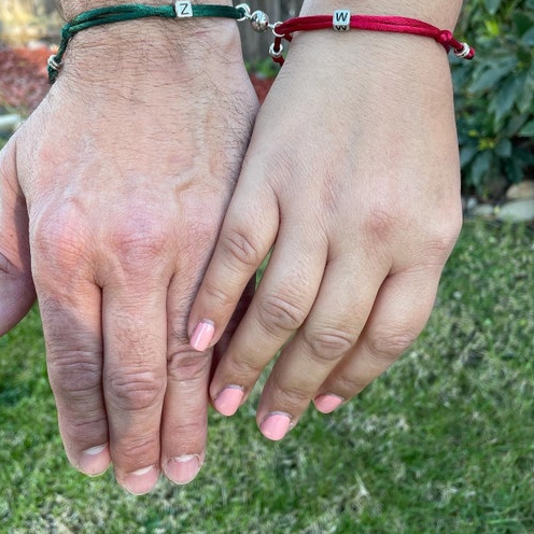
Need depth of the green cord bracelet at <132, 15> from the camera. [millimeters]
Approx. 384 mm
The spot at <346, 43> closer than 250 mm to the lens? Write 1 for yes and 0 for no.
0
How far would I have to move to get from the spot at <346, 43> to the red cord bracelet at <365, 23> in a straight line? [millimeters]
Approx. 10 mm
